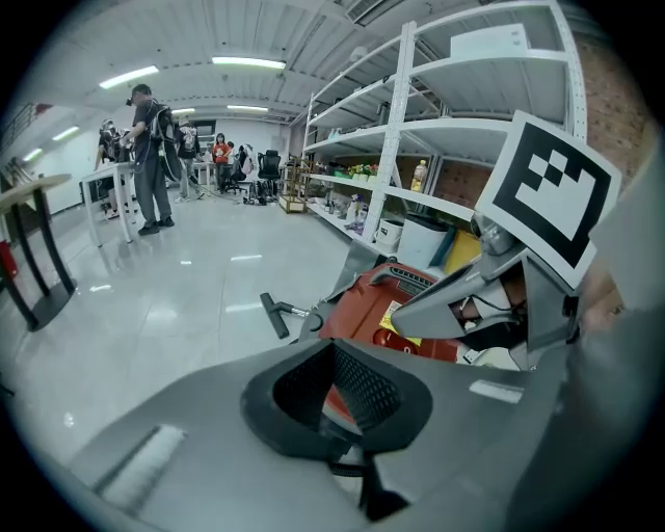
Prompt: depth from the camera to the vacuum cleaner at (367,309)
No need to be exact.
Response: 21 cm

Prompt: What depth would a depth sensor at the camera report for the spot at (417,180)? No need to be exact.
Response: 81 cm

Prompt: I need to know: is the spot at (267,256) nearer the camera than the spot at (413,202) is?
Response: yes

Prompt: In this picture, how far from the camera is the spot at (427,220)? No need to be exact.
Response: 74 cm

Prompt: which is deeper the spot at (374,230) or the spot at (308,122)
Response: the spot at (308,122)

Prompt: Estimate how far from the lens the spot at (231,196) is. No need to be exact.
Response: 289 cm

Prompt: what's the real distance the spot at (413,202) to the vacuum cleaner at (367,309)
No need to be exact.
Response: 152 cm

